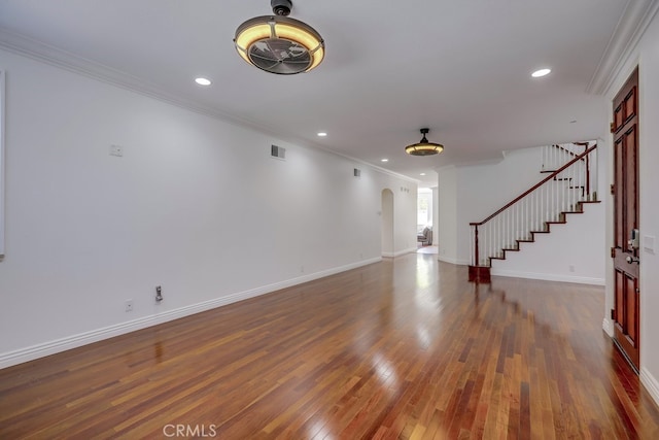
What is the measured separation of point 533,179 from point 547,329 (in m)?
4.66

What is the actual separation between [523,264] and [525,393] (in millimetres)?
5096

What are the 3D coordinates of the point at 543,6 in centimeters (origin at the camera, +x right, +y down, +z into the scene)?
(149, -149, 214)

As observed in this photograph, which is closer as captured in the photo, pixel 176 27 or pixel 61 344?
pixel 176 27

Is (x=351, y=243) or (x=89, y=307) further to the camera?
(x=351, y=243)

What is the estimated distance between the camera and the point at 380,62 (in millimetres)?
2898

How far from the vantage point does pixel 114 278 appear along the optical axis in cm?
326

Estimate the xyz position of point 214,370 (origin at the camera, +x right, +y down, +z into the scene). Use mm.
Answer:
(-965, 1264, 2578)

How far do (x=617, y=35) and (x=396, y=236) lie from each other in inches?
306

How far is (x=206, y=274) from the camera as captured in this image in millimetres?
4176

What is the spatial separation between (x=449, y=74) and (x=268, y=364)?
10.8 ft

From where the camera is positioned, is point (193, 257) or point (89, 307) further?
point (193, 257)

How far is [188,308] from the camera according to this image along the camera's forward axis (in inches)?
156

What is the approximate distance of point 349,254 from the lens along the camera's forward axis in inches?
292

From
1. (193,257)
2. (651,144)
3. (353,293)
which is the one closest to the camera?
(651,144)

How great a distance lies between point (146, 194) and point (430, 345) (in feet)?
11.5

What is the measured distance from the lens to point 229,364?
2.69 m

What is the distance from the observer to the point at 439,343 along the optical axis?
3.09 m

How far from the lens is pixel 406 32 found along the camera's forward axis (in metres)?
2.44

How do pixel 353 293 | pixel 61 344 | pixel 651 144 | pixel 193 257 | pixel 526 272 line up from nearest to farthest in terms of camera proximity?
pixel 651 144 < pixel 61 344 < pixel 193 257 < pixel 353 293 < pixel 526 272

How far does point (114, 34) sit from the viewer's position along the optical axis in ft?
8.21

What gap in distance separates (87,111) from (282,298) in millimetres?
3354

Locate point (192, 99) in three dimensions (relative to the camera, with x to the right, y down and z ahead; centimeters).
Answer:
(-172, -150, 383)
